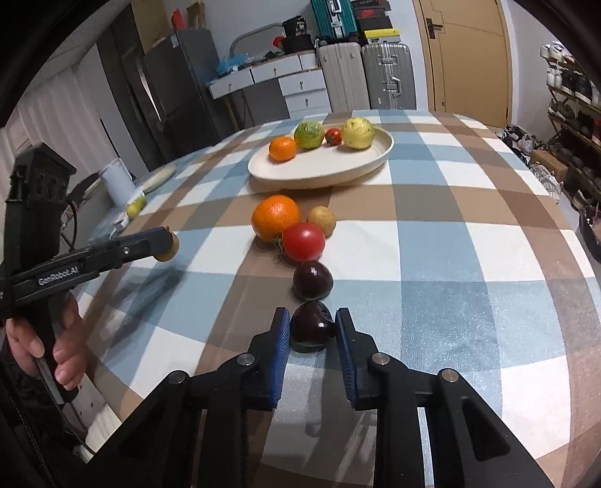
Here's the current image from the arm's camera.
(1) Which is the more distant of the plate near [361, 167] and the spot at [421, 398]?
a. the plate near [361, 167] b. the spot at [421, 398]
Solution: a
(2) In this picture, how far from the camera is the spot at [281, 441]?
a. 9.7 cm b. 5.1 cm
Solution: a
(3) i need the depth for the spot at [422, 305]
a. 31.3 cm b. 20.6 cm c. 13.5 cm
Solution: c
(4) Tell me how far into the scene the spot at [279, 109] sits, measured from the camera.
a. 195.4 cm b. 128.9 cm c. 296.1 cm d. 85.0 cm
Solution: a
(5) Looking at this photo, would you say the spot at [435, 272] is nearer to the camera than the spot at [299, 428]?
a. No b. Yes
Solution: a
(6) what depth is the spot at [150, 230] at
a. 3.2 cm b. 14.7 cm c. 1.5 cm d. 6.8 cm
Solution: b
